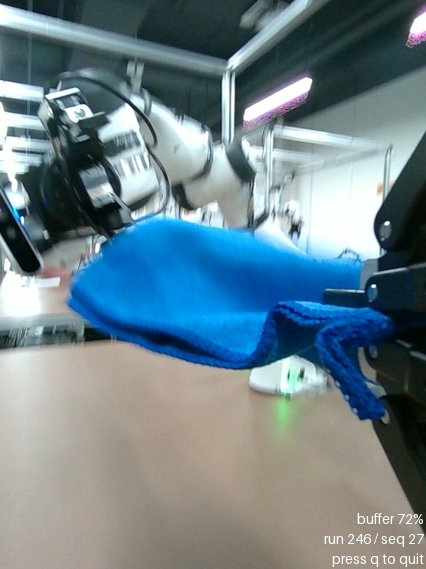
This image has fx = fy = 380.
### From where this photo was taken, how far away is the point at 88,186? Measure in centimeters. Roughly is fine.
39 centimetres

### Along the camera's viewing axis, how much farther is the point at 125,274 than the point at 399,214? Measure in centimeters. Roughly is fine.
14 centimetres

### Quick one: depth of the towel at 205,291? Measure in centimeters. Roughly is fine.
23 centimetres

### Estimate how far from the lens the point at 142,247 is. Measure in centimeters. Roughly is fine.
25 centimetres

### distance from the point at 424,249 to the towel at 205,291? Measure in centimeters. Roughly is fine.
14 centimetres

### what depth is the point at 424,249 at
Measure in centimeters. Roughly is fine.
11 centimetres

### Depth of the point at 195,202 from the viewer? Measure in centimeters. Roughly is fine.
66 centimetres

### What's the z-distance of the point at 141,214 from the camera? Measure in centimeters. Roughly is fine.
45 centimetres

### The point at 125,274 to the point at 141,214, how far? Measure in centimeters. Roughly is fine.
22 centimetres

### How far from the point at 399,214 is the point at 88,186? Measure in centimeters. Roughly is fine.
35 centimetres

